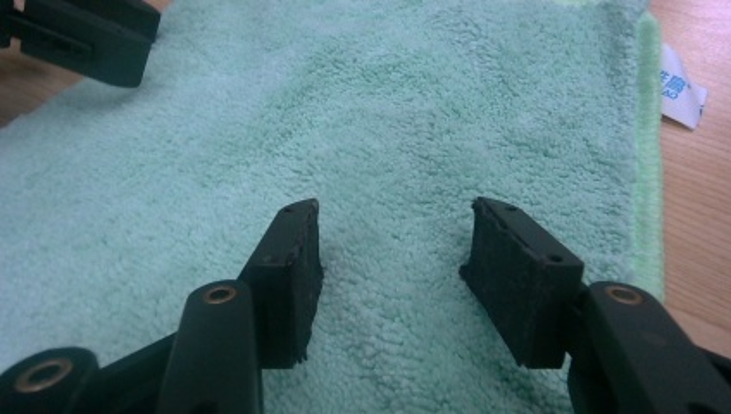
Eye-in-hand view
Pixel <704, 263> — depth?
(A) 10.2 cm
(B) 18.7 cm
A
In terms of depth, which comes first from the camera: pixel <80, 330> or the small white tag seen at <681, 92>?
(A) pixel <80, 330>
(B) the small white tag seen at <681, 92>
A
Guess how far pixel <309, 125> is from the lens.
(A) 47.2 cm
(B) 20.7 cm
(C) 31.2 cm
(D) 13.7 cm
D
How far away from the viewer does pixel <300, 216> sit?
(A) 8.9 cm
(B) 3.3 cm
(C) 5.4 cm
A
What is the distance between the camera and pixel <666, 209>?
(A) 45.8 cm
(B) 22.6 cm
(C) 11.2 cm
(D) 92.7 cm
C
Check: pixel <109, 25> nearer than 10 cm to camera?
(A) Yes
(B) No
B
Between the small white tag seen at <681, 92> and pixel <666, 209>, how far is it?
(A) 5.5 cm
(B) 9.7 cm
A
